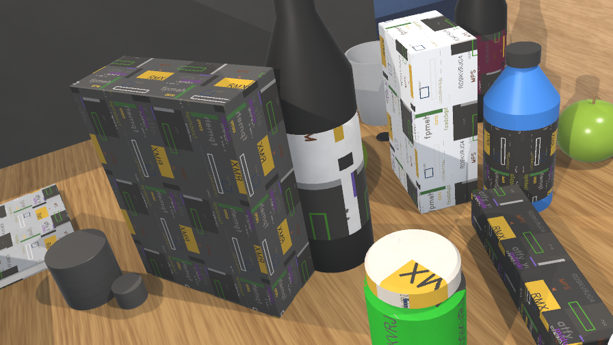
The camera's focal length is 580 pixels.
Give me the difference in range between the bottle @ (521, 126) and the box @ (202, 175), the first being farther. [cm] Just the number.

6.7

For this image, is the point at (122, 231) less than 100 centimeters away from the camera?

Yes

Could you check if the point at (443, 172) is closer to the camera than 31 centimeters?

No

In three-dimensional space, how far apart are the box @ (202, 175) and the bottle @ (521, 126), in cm? Just the number.

28.4

Looking at this photo, what's the depth of the cap @ (129, 291), in cm? Just the number.

53.5

What's the camera's distance to the point at (587, 282), in cm? Just the number.

43.0

how far the point at (562, 269) from the cap @ (129, 291)
[cm] Just the number.

37.5

